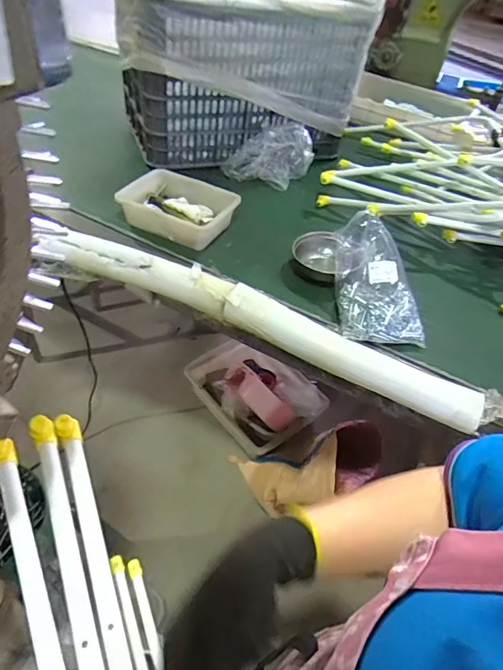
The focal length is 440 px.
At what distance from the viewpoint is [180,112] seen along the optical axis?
3.728 ft

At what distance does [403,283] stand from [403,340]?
11.4cm

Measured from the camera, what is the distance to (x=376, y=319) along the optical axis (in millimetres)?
830

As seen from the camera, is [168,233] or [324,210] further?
[324,210]

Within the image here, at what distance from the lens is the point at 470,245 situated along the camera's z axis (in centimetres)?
116.6

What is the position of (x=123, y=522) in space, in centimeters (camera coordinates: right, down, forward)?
(-39.8, 58.6, 138.6)

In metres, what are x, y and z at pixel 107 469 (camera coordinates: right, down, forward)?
(-0.473, 0.443, 1.464)

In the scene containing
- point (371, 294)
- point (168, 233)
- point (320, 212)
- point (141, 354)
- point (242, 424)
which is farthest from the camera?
point (141, 354)

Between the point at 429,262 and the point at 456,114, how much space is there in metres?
0.947

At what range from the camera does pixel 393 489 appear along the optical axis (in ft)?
1.225

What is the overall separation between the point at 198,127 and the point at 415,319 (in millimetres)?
765

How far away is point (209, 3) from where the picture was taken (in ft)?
3.117

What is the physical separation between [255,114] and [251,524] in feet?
4.229

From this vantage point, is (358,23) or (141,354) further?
(141,354)

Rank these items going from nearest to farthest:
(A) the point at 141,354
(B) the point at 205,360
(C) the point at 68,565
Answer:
(C) the point at 68,565 < (B) the point at 205,360 < (A) the point at 141,354

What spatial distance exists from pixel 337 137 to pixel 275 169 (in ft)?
1.063

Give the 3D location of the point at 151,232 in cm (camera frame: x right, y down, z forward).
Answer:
(-22.8, -23.3, 101.0)

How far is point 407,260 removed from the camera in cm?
110.0

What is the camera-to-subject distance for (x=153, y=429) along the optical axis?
1.661m

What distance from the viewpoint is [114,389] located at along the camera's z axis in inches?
72.11

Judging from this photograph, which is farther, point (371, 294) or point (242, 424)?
point (242, 424)

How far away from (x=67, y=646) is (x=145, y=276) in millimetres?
670

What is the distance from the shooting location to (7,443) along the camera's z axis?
0.428m
